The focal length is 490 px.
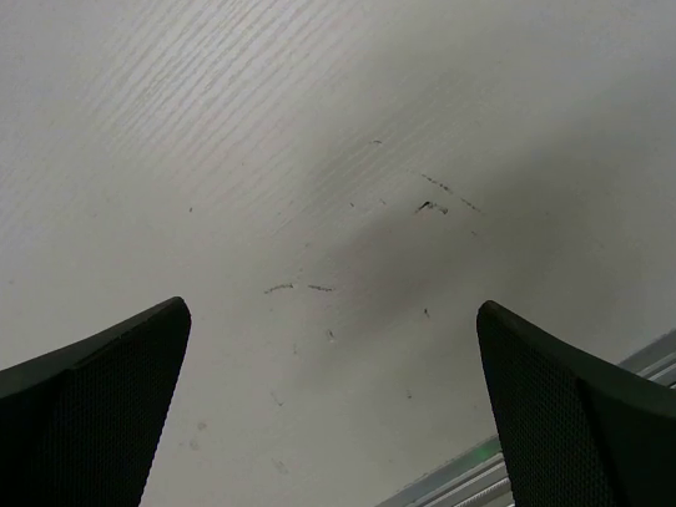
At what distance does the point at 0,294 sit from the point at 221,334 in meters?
0.124

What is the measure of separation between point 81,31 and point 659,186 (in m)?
0.269

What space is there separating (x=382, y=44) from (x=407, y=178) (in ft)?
0.195

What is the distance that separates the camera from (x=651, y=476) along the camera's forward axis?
0.204 feet

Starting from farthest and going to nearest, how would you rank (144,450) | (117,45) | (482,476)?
1. (482,476)
2. (117,45)
3. (144,450)

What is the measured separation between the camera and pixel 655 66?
0.200 meters

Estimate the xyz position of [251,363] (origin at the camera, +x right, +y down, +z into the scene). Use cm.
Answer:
(-4.7, 6.0, 26.8)

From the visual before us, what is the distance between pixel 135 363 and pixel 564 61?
20.0 cm

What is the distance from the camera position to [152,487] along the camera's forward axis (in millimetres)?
304

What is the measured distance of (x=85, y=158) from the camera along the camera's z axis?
9.42 inches

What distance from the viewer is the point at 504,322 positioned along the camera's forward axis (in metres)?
0.124

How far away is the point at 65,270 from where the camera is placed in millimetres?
261

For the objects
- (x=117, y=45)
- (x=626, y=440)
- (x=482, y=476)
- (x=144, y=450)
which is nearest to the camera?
(x=626, y=440)

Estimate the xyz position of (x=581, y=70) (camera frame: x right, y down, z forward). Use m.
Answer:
(0.104, -0.078, 0.204)

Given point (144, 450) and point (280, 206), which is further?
point (280, 206)

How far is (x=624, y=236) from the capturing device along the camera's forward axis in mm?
225

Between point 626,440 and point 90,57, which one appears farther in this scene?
point 90,57

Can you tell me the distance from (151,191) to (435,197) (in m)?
0.138

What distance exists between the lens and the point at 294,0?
0.679 feet

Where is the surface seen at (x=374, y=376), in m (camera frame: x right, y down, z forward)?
(0.020, 0.067, 0.263)

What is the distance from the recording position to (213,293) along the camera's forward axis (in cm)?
25.6

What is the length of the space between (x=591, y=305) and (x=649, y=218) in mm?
49
